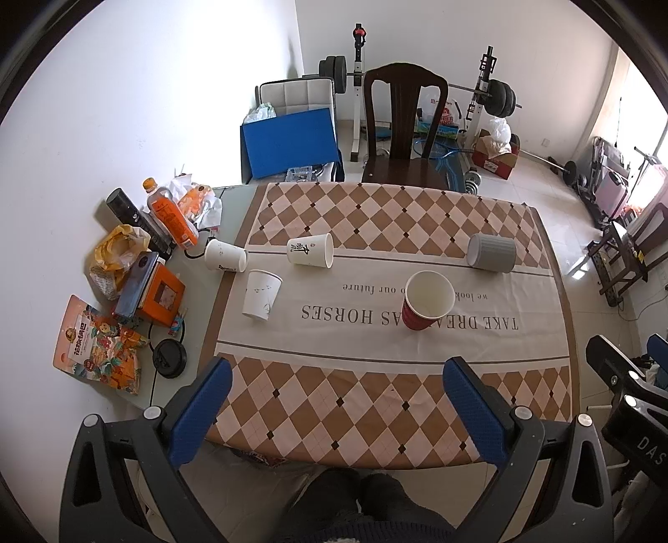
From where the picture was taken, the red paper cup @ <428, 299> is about forty-five centimetres away.
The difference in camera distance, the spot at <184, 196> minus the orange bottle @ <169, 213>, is fourteen centimetres.
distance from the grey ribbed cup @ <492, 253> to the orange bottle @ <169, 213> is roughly seventy-four centimetres
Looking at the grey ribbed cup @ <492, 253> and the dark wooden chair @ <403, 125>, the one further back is the dark wooden chair.
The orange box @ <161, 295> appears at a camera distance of forty-eight centimetres.
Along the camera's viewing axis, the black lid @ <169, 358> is forty-six centimetres out.
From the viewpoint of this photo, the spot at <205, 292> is fifty-six centimetres away.
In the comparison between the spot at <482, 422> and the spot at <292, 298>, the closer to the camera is the spot at <482, 422>.
